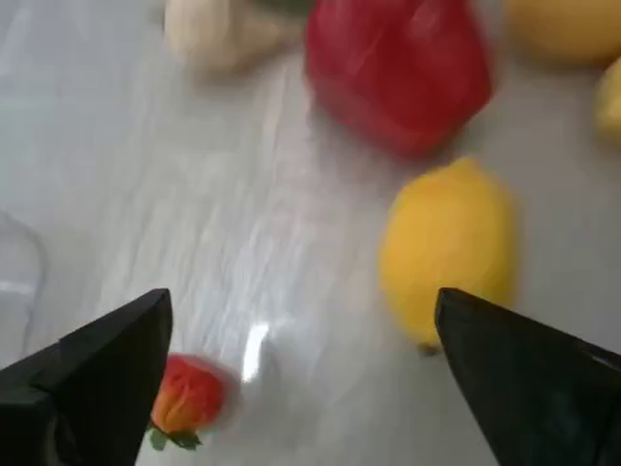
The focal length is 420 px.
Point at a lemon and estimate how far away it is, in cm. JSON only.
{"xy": [449, 247], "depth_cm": 13.5}
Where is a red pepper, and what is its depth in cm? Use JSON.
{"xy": [395, 53], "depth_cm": 14.9}
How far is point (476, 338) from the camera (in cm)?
8.8
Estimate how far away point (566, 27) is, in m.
0.18
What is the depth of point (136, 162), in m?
0.21
